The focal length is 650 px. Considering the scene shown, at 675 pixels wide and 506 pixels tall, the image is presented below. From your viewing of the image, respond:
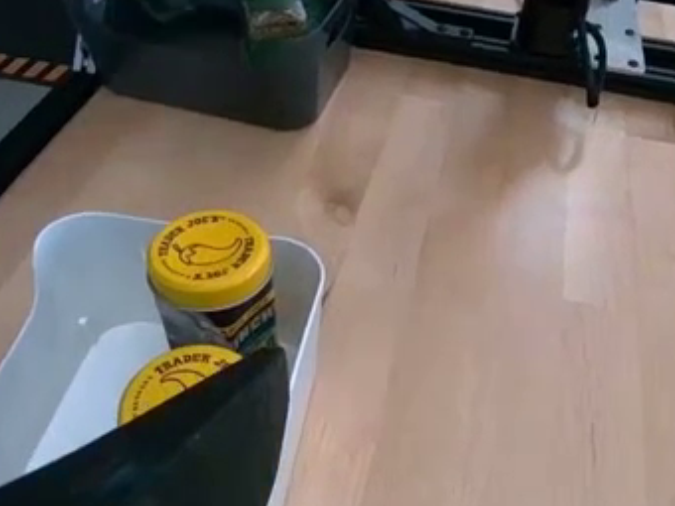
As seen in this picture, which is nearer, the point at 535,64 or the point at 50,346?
the point at 50,346

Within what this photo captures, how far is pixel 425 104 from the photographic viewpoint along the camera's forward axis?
1.746 ft

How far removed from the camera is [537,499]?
308 mm

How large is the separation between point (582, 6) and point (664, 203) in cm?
18.6

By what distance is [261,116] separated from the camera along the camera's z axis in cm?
49.9

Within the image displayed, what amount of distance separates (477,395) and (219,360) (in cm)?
17.0

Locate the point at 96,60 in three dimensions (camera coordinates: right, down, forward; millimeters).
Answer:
(-180, -146, 518)

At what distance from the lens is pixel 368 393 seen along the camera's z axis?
350 millimetres

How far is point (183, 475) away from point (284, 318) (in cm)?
25.4

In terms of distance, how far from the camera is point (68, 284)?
0.338 m

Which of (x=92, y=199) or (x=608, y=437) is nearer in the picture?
(x=608, y=437)

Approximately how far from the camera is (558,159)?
0.485m

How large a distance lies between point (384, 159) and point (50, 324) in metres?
0.253

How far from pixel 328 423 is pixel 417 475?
5.4cm

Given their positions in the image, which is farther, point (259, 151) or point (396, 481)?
point (259, 151)

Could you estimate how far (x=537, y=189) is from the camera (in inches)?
18.19

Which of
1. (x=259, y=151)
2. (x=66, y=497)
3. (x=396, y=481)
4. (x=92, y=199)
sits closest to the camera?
(x=66, y=497)

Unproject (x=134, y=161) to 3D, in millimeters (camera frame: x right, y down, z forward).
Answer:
(-142, -65, 480)

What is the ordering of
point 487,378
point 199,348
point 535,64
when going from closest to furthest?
point 199,348
point 487,378
point 535,64

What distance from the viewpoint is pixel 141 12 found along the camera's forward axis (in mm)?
563

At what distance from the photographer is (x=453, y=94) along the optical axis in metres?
0.542

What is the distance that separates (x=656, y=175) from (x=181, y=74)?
36.6 centimetres

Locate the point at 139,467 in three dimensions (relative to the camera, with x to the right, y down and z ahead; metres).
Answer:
(-0.020, 0.022, 0.069)
